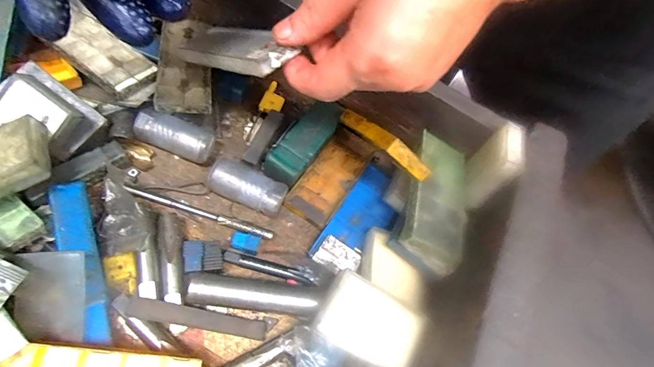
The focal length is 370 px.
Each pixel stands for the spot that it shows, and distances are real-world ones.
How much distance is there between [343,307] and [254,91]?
202mm

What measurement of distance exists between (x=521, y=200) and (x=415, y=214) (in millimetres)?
62

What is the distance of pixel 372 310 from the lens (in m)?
0.22

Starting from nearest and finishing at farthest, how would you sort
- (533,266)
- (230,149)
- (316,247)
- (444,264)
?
(533,266)
(444,264)
(316,247)
(230,149)

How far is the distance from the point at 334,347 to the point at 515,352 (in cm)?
9.8

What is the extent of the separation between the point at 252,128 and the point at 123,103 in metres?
0.10

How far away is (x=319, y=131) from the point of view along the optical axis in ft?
0.98

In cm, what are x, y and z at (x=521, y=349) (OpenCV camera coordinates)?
(8.9, 7.6, 17.1)

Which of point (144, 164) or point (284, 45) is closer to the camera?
point (284, 45)

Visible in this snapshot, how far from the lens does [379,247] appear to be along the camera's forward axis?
26.3cm

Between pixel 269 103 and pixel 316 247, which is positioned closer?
pixel 316 247

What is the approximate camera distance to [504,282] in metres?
0.19

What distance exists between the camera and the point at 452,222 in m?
0.26

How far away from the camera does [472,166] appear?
0.28 metres

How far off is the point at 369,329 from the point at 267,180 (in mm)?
124

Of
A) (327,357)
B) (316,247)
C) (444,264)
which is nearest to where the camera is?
(327,357)

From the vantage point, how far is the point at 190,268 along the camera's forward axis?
24.1 centimetres

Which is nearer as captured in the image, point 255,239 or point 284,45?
point 284,45

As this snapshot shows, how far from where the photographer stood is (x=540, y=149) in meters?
0.25

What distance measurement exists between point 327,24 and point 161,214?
0.545 feet

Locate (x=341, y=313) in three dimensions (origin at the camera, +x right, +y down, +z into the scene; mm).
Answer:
(9, 76, 218)

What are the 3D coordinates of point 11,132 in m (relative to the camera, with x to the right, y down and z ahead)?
(-0.179, -0.029, 0.212)

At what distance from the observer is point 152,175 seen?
0.906 ft
